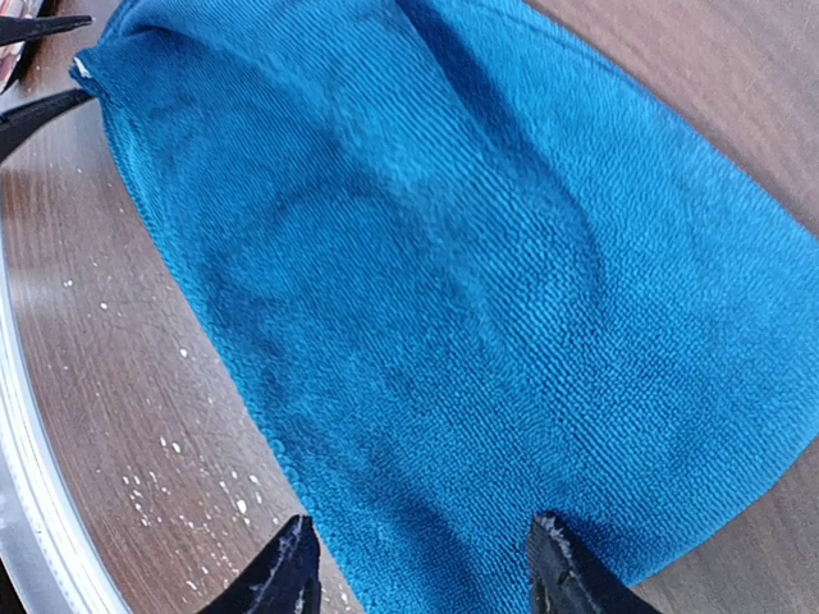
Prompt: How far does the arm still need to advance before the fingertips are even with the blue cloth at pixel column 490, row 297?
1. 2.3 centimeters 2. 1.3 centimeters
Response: 1.

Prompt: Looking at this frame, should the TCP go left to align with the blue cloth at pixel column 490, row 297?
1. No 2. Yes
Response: 1.

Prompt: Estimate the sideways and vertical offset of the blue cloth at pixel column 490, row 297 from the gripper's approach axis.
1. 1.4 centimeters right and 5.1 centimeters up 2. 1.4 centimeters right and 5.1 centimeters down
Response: 1.

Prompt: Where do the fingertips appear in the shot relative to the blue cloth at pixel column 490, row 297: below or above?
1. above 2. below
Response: 2.

